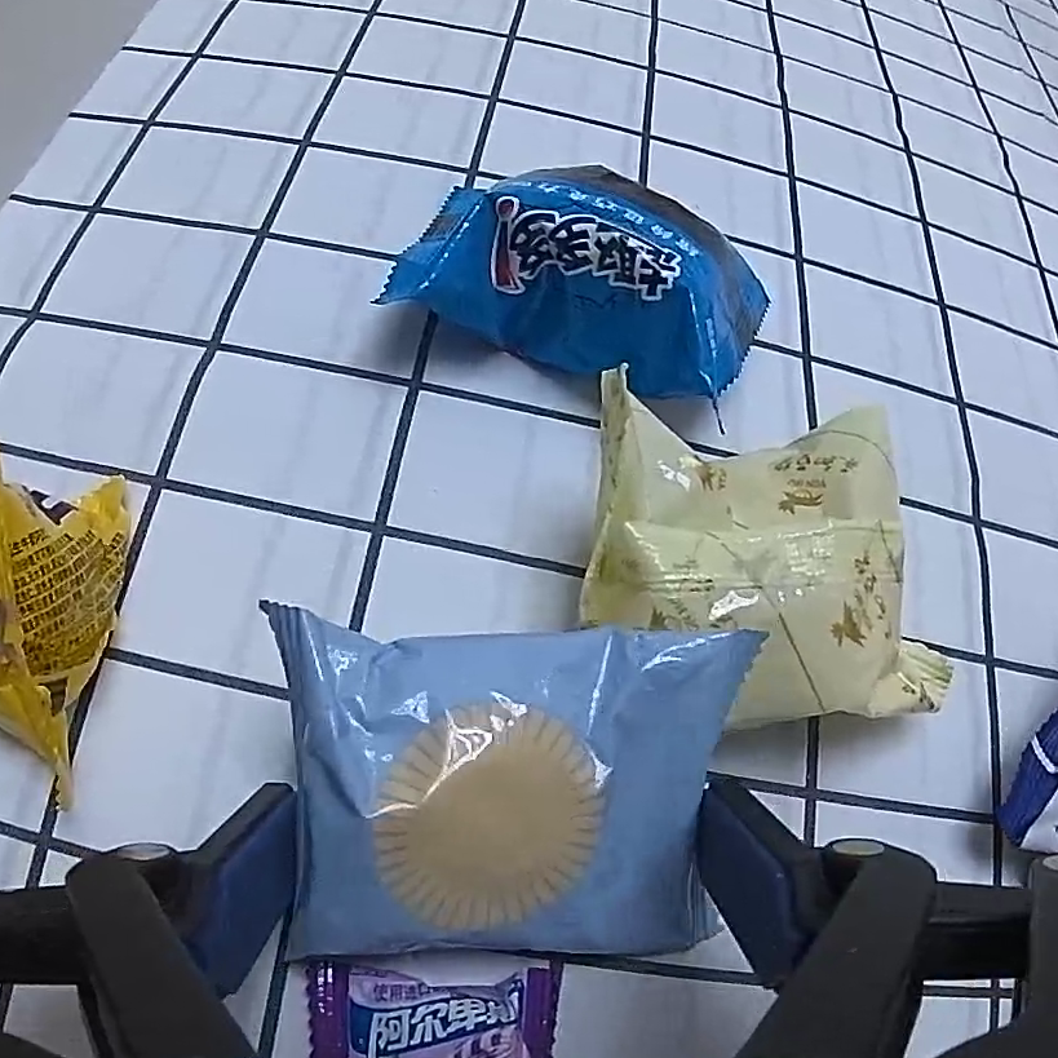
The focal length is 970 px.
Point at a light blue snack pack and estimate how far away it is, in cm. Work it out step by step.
Pixel: (505, 791)
Edges: (492, 949), (511, 634)
Span in pixels = √((511 - 492)² + (949 - 634)²) = 316 px
Real span ≈ 4.8 cm
Distance from the camera = focal length × real span / span in pixels = 970 × 4.8 / 316 = 14.7 cm
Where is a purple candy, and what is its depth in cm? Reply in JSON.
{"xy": [430, 1032], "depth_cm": 14.3}
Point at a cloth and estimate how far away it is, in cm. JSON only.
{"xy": [770, 35], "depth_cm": 32.0}
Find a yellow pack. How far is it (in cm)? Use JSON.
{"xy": [1, 597], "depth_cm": 14.2}
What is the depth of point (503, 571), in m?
0.197
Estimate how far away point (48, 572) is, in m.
0.153
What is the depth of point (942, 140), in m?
0.306
